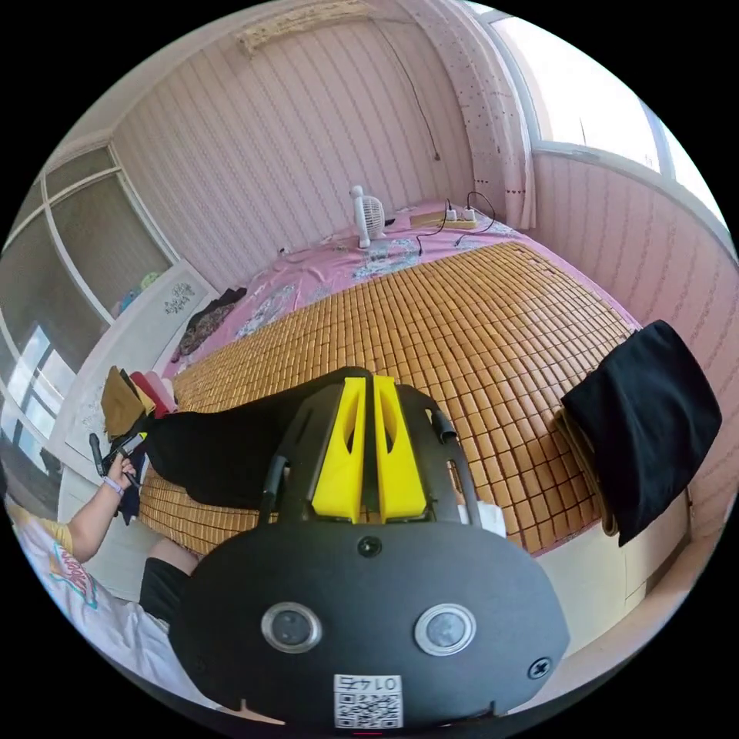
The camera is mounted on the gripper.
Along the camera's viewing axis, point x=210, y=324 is 101.0 cm out.
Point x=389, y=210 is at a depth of 127.8 cm.
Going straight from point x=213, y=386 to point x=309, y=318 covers 41.7 cm.
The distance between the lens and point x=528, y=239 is 54.7 cm.
